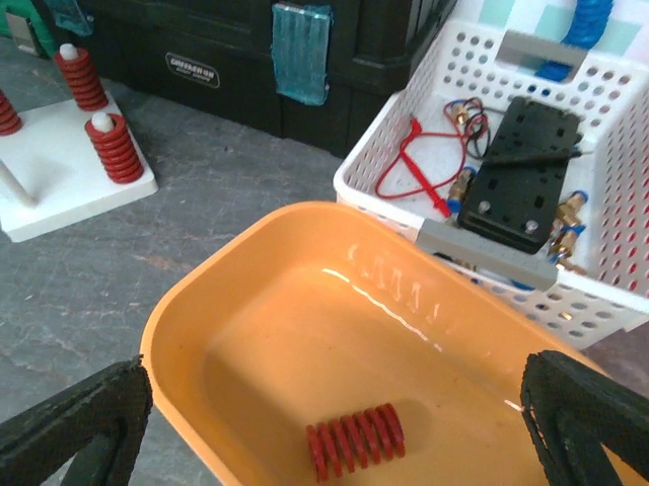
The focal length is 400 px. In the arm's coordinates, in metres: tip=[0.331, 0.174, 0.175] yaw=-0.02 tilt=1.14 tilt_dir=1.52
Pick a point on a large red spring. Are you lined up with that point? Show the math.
Large red spring: at (355, 437)
Going straight down, the gripper lands at: (306, 476)
Offset right in the picture: about 0.025 m
Offset up in the picture: about 0.014 m
Picture right, in the arm's axes = (cos(yaw), sin(yaw)) = (cos(-0.02), sin(-0.02)) = (1.000, -0.020)
Picture up, in the arm's axes = (-sin(yaw), cos(yaw)) = (0.020, 1.000)
Move = offset right * picture right + offset up * picture up = 0.025 * (1.000, -0.020) + 0.014 * (0.020, 1.000) = (0.025, 0.013) m
Target = tip + move = (0.331, 0.174) + (0.025, 0.013) = (0.356, 0.187) m
Length of the move = sqrt(0.025^2 + 0.013^2) = 0.028 m
Lined up (within 0.02 m)? 0.028 >= 0.02, so no
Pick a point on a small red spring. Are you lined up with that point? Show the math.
Small red spring: at (114, 146)
Going straight down, the gripper lands at: (306, 476)
Offset right in the picture: about -0.160 m
Offset up in the picture: about 0.213 m
Picture right, in the arm's axes = (cos(yaw), sin(yaw)) = (cos(-0.02), sin(-0.02)) = (1.000, -0.020)
Picture up, in the arm's axes = (-sin(yaw), cos(yaw)) = (0.020, 1.000)
Move = offset right * picture right + offset up * picture up = -0.160 * (1.000, -0.020) + 0.213 * (0.020, 1.000) = (-0.156, 0.216) m
Target = tip + move = (0.331, 0.174) + (-0.156, 0.216) = (0.175, 0.390) m
Length of the move = sqrt((-0.156)^2 + 0.216^2) = 0.266 m
Lined up (within 0.02 m)? 0.266 >= 0.02, so no
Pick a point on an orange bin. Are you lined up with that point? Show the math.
Orange bin: at (318, 318)
Going straight down, the gripper lands at: (306, 476)
Offset right in the picture: about 0.005 m
Offset up in the picture: about 0.098 m
Picture right, in the arm's axes = (cos(yaw), sin(yaw)) = (cos(-0.02), sin(-0.02)) = (1.000, -0.020)
Picture up, in the arm's axes = (-sin(yaw), cos(yaw)) = (0.020, 1.000)
Move = offset right * picture right + offset up * picture up = 0.005 * (1.000, -0.020) + 0.098 * (0.020, 1.000) = (0.007, 0.098) m
Target = tip + move = (0.331, 0.174) + (0.007, 0.098) = (0.338, 0.272) m
Length of the move = sqrt(0.007^2 + 0.098^2) = 0.098 m
Lined up (within 0.02 m)? 0.098 >= 0.02, so no
